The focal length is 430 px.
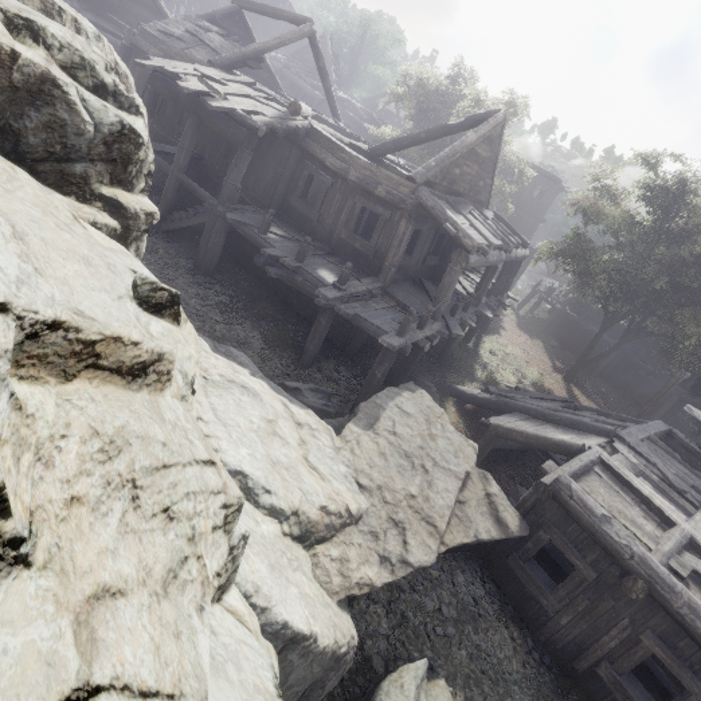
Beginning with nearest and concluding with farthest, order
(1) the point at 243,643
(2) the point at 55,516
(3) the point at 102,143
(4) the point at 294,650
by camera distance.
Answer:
1. (2) the point at 55,516
2. (1) the point at 243,643
3. (4) the point at 294,650
4. (3) the point at 102,143

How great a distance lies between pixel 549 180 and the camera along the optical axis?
104ft

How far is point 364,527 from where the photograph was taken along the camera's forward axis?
7.07 m

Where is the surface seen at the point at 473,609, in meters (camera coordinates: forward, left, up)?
(8.91, -2.56, -5.35)

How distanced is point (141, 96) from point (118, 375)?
1945cm

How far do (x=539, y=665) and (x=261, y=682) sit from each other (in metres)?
8.68

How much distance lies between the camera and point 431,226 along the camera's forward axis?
1488 cm

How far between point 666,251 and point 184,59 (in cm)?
2105

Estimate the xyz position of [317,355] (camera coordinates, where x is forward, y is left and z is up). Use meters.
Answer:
(13.71, 1.02, -0.14)

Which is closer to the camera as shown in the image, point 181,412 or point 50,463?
point 50,463

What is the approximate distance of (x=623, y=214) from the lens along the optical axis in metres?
19.0

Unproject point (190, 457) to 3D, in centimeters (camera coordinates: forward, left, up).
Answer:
(259, 95, -63)

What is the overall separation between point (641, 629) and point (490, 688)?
2.96 meters

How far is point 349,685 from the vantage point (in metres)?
6.61

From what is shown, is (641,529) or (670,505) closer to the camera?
(641,529)

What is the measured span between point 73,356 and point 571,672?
1076 cm

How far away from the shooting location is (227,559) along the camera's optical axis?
8.70ft

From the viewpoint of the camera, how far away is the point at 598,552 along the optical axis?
27.4 ft

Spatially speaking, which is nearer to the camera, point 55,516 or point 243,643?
point 55,516

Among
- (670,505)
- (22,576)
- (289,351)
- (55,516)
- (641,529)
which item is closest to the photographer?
(22,576)

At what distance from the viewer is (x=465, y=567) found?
970cm

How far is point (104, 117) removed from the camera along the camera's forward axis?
16.5 ft

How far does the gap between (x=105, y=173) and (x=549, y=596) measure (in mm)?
10896
